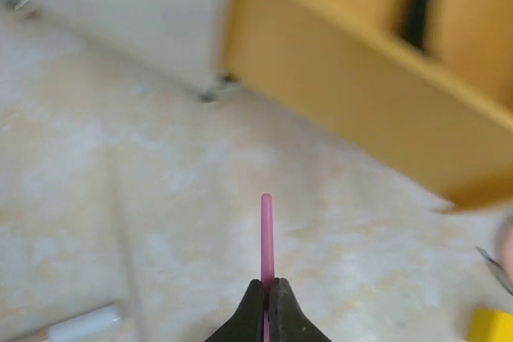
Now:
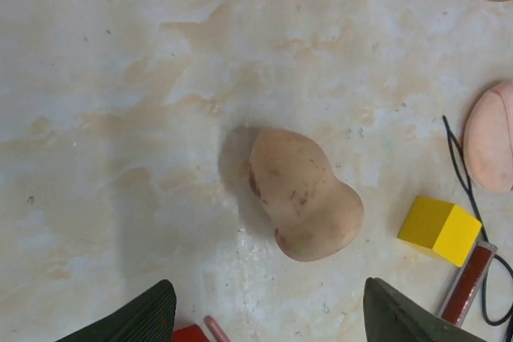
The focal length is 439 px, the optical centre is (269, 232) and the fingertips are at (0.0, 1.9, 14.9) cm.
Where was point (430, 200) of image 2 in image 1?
[482, 310]
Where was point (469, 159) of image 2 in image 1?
[510, 274]
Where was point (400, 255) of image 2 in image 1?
out of view
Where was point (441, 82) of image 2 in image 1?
[470, 226]
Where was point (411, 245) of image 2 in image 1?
out of view
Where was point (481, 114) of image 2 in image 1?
[509, 241]
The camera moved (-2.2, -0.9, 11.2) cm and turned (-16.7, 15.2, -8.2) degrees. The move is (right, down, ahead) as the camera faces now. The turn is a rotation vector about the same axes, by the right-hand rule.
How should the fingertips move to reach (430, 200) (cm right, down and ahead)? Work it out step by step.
In image 1: (482, 310)
Lens distortion: small
Corrected for the turn = (482, 310) rotated by (16.7, -15.2, 8.2) degrees = (346, 199)
Disparity in x = 346 - 430 = -84 px
Pixels from centre = 346 - 269 = 77 px
Depth = (focal length * move right - pixels from centre * move ahead) / disparity = (439 * (-2.2) - 77 * 11.2) / (-84) = (-965.8 - 862.4) / (-84) = -1828.2 / (-84) = 21.8 cm
Right of the camera = (x - centre x) * depth / focal length = (430 - 269) * 21.8 / 439 = 8.0 cm
Down from the camera = (y - centre y) * depth / focal length = (200 - 232) * 21.8 / 439 = -1.6 cm
Offset = (right, down, depth) - fingertips = (8.0, -1.6, 21.8) - (0.0, 1.9, 14.9) = (8.0, -3.5, 6.9) cm
Between the fingers? no
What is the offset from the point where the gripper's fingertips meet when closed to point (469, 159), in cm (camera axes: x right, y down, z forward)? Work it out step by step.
In image 1: (510, 274)
Lens distortion: small
Corrected for the turn = (510, 274) rotated by (16.7, -15.2, 8.2) degrees = (377, 170)
Disparity in x = 377 - 469 = -92 px
Pixels from centre = 377 - 269 = 108 px
Depth = (focal length * move right - pixels from centre * move ahead) / disparity = (439 * (-2.2) - 108 * 11.2) / (-92) = (-965.8 - 1209.6) / (-92) = -2175.4 / (-92) = 23.6 cm
Right of the camera = (x - centre x) * depth / focal length = (469 - 269) * 23.6 / 439 = 10.8 cm
Down from the camera = (y - centre y) * depth / focal length = (159 - 232) * 23.6 / 439 = -3.9 cm
Offset = (right, down, depth) - fingertips = (10.8, -3.9, 23.6) - (0.0, 1.9, 14.9) = (10.8, -5.8, 8.7) cm
Between the fingers? no
